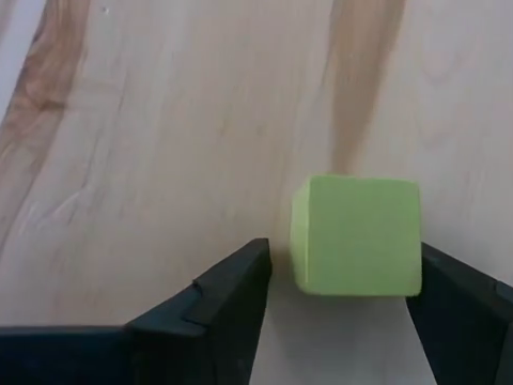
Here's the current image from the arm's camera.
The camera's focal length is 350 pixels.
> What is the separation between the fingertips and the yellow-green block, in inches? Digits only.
1.0
